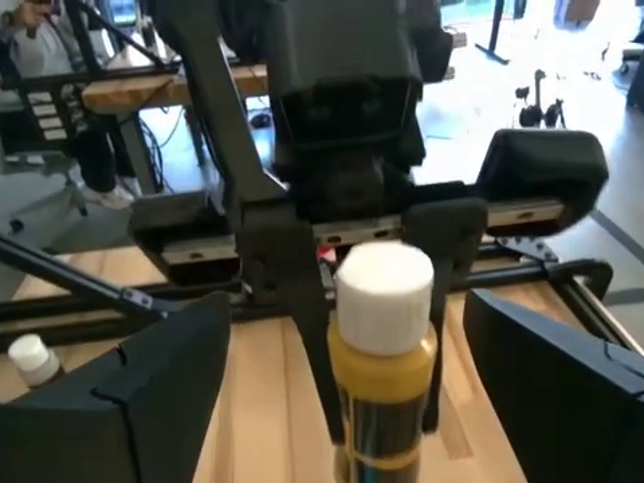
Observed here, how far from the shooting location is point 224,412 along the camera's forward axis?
0.449 meters

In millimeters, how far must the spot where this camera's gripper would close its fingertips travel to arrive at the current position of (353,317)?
8

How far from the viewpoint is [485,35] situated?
4399 mm

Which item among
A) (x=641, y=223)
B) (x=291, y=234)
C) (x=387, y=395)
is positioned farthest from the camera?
(x=641, y=223)

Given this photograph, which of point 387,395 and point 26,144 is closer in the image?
point 387,395

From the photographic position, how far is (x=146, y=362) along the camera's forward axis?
68 millimetres

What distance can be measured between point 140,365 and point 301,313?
9.3cm

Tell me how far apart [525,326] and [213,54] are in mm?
138

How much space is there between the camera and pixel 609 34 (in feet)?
13.122

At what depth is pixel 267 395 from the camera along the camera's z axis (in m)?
0.462

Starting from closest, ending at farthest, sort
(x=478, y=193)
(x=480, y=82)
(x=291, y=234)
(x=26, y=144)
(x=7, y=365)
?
(x=291, y=234) → (x=478, y=193) → (x=7, y=365) → (x=26, y=144) → (x=480, y=82)

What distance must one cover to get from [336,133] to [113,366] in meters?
0.117

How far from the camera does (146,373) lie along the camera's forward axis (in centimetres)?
6.5

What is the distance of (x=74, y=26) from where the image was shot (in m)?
1.352

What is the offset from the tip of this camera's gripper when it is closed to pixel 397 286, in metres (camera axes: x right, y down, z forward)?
(0.010, -0.006, 0.002)

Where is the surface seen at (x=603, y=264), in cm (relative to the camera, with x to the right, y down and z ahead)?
(34.7, 2.9, 54.0)

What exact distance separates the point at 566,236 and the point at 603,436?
2196mm

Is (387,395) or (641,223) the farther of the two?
(641,223)

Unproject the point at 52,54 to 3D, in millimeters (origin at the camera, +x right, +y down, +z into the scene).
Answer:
(-911, -633, 1451)

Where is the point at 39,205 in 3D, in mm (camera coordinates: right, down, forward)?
(-1507, -189, 2299)

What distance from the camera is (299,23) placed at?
0.436 feet

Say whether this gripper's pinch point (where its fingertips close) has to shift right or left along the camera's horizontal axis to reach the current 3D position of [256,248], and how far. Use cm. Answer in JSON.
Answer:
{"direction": "left", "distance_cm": 3.3}

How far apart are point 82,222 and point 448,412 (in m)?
2.258

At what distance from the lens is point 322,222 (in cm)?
18.0

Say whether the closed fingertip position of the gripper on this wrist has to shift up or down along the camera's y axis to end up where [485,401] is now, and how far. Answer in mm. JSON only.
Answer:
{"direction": "down", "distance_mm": 144}

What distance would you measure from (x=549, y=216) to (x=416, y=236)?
0.066 m

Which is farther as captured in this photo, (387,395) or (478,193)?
(478,193)
